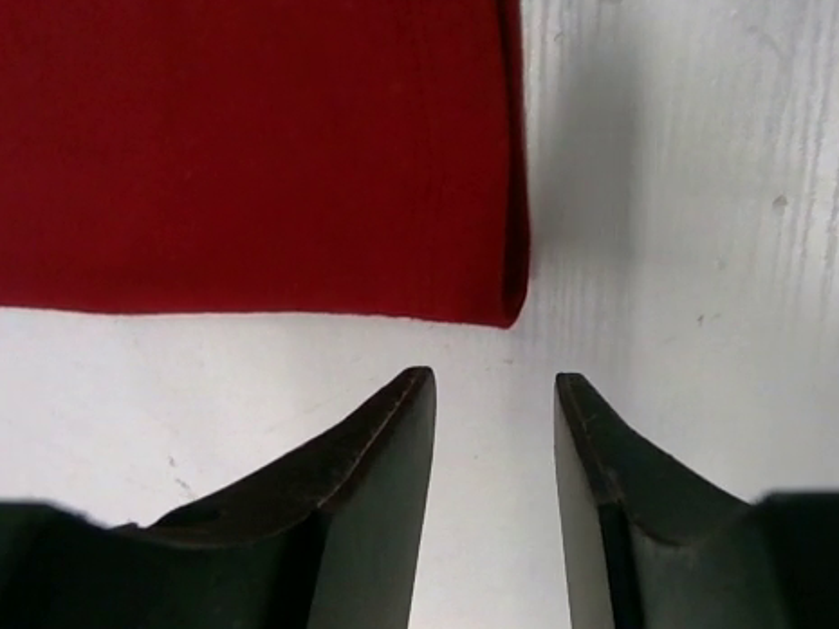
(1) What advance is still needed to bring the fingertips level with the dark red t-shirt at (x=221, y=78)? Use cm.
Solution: approximately 7.4 cm
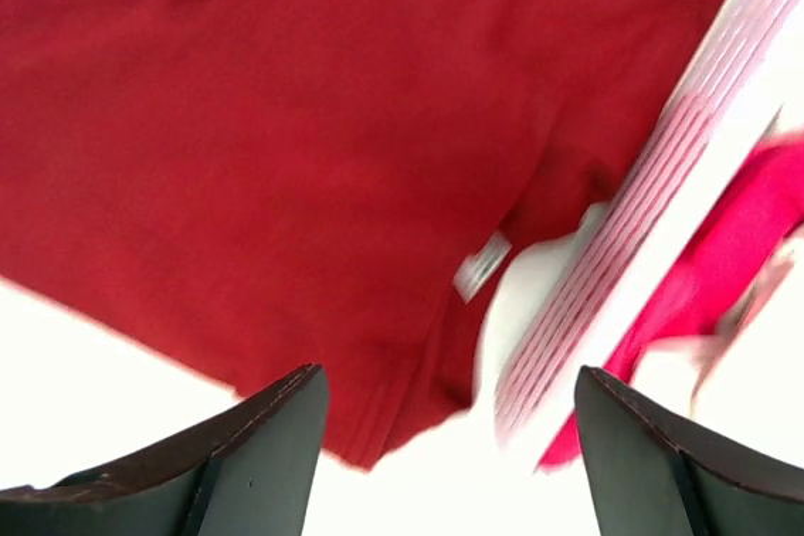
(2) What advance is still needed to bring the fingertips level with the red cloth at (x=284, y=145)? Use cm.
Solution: approximately 13.1 cm
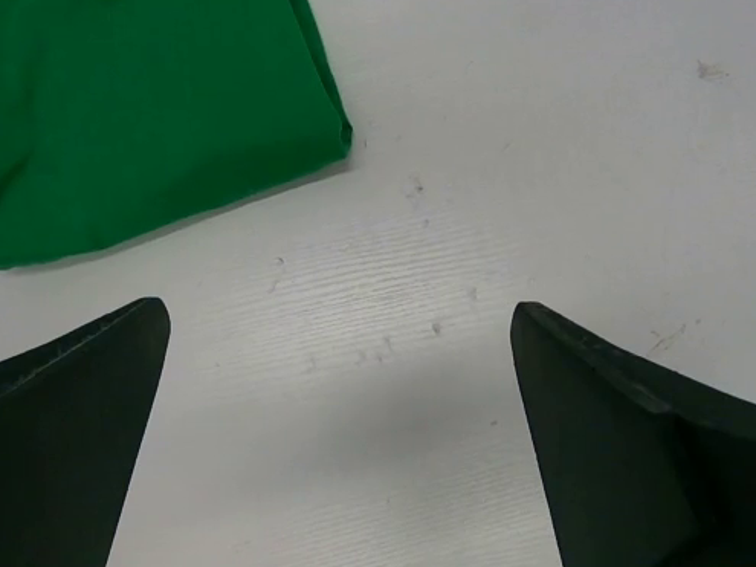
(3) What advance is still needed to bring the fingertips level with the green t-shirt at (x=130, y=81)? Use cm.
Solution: approximately 21.9 cm
